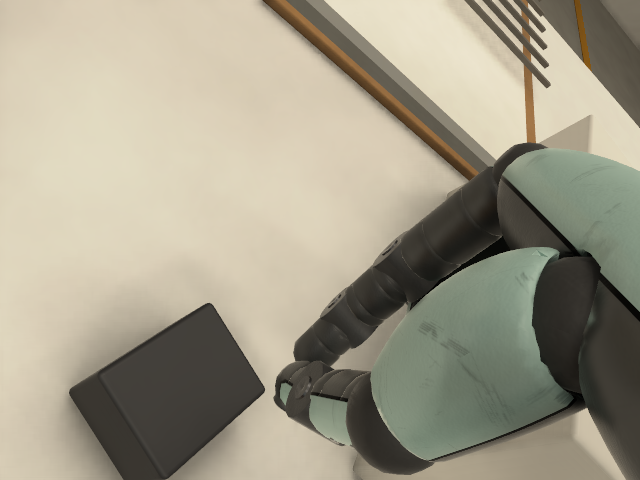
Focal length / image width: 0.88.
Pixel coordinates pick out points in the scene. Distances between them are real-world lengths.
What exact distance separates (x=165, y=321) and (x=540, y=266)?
179mm

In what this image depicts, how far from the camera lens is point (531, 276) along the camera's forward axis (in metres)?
0.076

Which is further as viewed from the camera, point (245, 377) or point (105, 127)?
point (105, 127)

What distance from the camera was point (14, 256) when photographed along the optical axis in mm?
200

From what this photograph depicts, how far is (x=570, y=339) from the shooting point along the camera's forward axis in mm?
72

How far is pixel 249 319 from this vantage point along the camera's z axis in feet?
0.835

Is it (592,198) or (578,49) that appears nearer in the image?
(592,198)

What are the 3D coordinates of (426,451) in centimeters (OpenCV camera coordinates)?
(1.7, 3.4, 9.0)

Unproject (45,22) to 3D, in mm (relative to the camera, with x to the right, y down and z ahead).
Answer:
(-119, -94, 245)

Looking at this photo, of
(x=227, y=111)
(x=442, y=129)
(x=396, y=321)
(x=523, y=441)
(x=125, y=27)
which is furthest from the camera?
(x=396, y=321)

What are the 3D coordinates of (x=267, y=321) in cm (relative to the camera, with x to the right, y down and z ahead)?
(-2.4, 3.8, 26.1)

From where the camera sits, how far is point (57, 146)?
0.743 ft

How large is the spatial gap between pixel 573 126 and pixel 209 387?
26.7 centimetres

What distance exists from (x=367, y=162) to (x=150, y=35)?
0.148 m

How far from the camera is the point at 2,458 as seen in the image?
0.175 m

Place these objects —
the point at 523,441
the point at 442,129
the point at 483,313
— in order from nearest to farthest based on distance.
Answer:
the point at 483,313 → the point at 523,441 → the point at 442,129

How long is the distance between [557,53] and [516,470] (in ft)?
2.110

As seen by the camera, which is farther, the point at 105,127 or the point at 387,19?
the point at 387,19

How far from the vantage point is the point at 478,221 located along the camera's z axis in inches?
4.81

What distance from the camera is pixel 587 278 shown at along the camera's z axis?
0.241ft

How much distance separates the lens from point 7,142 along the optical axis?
214 millimetres

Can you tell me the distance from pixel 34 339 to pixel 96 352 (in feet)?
0.070

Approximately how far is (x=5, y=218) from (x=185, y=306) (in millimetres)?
75
